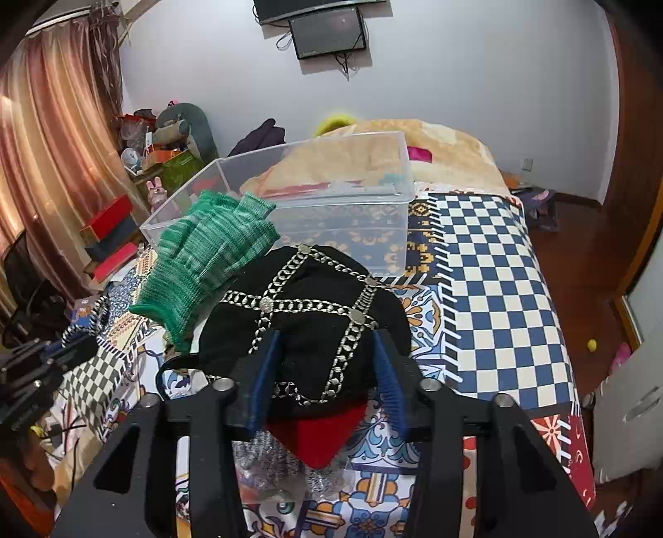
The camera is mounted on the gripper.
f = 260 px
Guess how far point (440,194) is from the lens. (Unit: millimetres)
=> 268 millimetres
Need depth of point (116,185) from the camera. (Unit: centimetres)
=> 127.1 centimetres
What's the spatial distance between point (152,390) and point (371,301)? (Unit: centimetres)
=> 19.2 centimetres
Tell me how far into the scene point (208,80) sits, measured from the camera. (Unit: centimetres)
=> 123.6 centimetres
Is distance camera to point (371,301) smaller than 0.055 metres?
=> Nope
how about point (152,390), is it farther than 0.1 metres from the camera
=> Yep
